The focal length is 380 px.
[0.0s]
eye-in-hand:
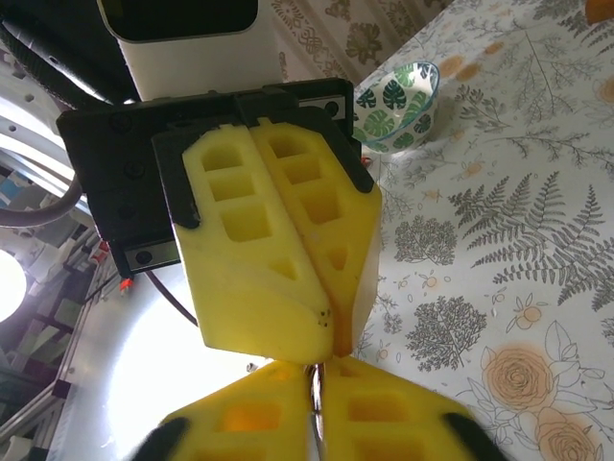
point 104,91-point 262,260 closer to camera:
point 262,260
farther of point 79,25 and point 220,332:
point 79,25
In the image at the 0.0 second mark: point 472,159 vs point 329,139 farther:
point 472,159
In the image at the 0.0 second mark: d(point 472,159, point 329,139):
302 millimeters
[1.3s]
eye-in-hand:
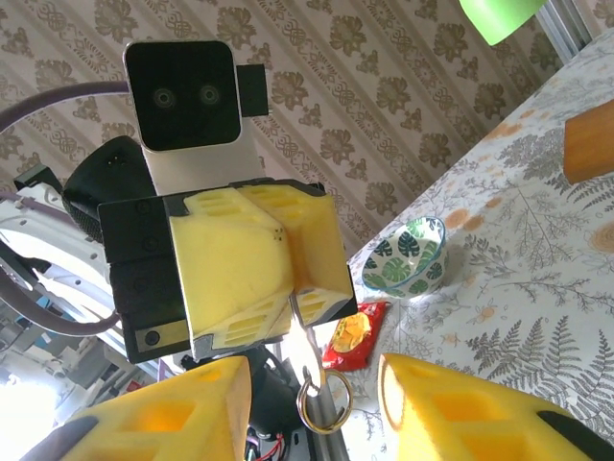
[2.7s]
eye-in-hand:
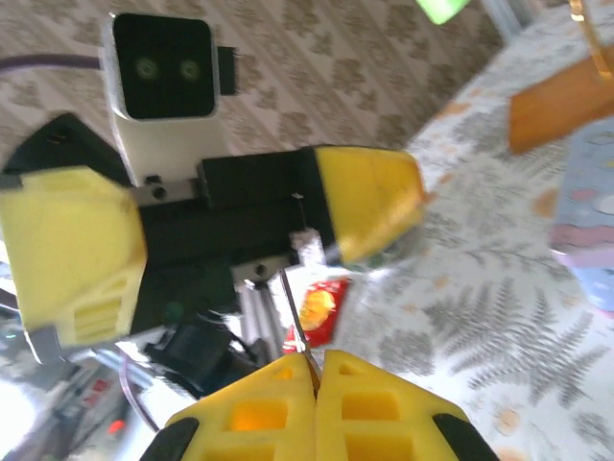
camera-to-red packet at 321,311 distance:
484 millimeters
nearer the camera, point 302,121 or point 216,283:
point 216,283
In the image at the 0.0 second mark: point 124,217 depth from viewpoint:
127 millimeters
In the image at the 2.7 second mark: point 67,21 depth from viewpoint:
589 millimeters
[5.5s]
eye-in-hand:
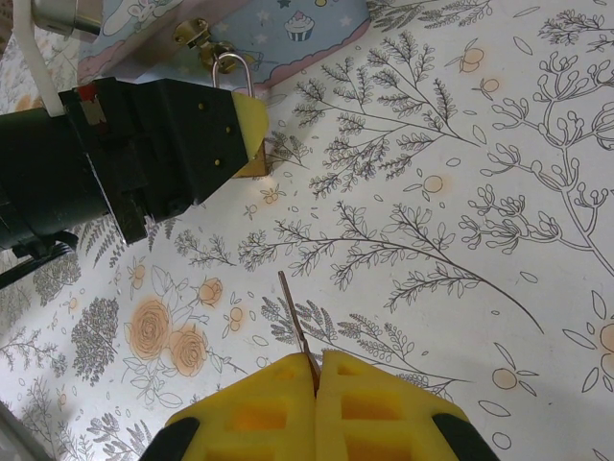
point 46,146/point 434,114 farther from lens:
point 434,114
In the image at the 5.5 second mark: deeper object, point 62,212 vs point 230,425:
point 62,212
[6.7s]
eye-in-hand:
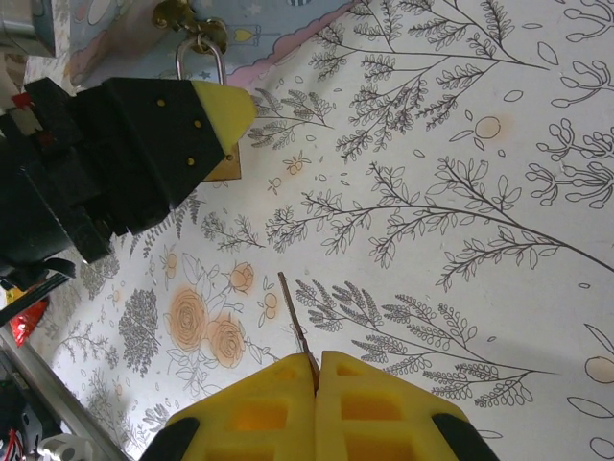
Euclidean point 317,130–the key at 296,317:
96 millimeters
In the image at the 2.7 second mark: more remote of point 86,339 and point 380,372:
point 86,339
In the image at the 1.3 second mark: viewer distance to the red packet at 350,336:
478 millimeters
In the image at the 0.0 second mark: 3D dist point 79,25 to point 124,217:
91 millimeters
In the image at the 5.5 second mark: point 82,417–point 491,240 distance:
290 millimeters
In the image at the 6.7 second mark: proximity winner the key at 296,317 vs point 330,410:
point 330,410
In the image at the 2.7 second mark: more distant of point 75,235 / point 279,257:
point 279,257
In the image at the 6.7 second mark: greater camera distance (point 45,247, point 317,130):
point 317,130
